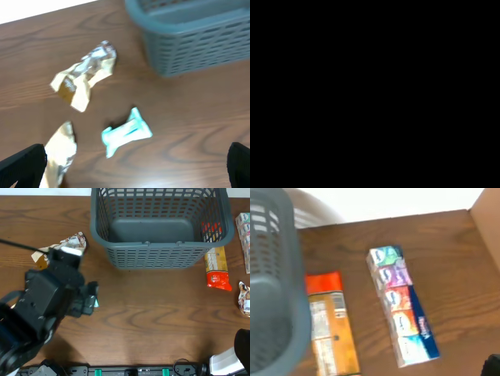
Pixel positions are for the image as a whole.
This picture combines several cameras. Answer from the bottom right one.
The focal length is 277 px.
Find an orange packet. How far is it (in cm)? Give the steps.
Location: (336, 343)
Edges: (313, 349), (354, 343)
Apparent span = √((354 − 313)² + (349 − 343)²) = 41 px
Real span ≈ 8.2 cm
Depth = focal length × real span ÷ apparent span = 277 × 8.2 ÷ 41 = 55.4 cm
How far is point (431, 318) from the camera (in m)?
0.62
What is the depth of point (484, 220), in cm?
72.9
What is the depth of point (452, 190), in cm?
69.9
